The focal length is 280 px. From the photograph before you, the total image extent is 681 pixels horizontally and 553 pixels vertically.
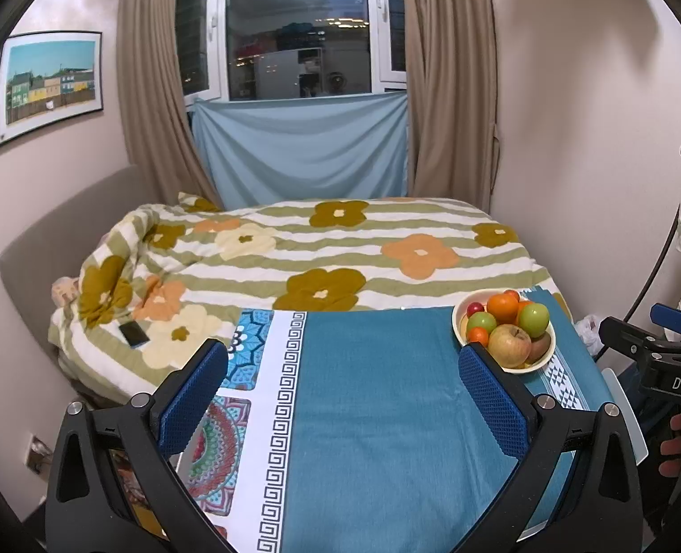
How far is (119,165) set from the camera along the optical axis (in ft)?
3.775

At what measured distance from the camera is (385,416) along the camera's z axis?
33.8 cm

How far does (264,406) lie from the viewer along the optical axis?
355 millimetres

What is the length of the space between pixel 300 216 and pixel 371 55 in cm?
104.9

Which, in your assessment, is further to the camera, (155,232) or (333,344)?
(155,232)

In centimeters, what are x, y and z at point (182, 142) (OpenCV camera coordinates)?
(-94.7, -78.2, 130.1)

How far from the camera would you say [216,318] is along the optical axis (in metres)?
0.778

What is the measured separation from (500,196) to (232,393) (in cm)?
158.6

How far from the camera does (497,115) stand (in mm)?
1187

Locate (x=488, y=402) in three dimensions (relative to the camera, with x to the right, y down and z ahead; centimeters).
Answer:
(5.3, 4.7, 8.2)

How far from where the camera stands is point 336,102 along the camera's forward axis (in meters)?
1.355

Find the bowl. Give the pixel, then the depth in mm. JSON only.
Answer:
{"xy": [541, 361], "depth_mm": 335}

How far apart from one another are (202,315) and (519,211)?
1.494 m

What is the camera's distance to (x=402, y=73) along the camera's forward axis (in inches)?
49.36

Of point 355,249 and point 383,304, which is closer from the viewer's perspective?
point 383,304

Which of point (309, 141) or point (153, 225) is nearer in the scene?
point (153, 225)

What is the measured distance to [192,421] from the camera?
0.076 meters

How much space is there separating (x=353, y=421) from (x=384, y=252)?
748mm
